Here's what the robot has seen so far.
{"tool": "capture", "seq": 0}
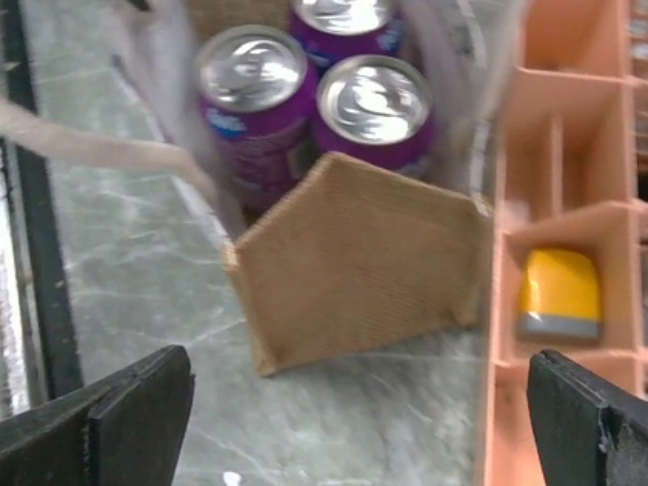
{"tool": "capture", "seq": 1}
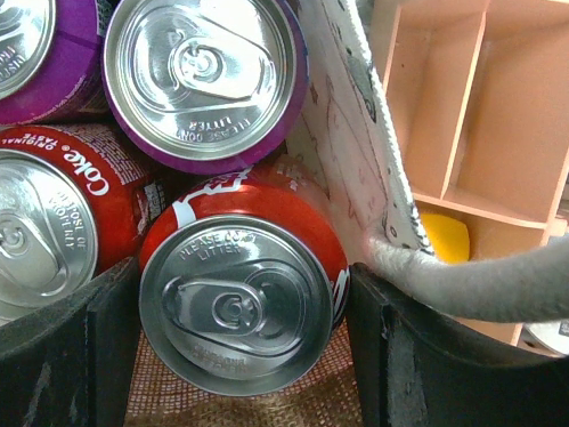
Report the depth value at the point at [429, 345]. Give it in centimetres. Approximately 7.9 centimeters
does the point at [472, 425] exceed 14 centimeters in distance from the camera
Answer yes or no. No
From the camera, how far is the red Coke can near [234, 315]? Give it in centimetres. Approximately 11.3 centimeters
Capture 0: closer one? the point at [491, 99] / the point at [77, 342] The point at [491, 99]
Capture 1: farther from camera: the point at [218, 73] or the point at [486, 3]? The point at [486, 3]
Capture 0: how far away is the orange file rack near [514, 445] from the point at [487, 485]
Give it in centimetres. Approximately 5.2 centimeters
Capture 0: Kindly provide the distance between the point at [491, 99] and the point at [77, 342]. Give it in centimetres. Approximately 29.0 centimeters
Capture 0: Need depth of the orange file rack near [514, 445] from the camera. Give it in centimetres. Approximately 33.9 centimeters
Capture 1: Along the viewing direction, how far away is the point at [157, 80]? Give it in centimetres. Approximately 12.5 centimeters
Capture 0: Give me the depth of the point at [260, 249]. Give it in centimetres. Approximately 25.0 centimeters
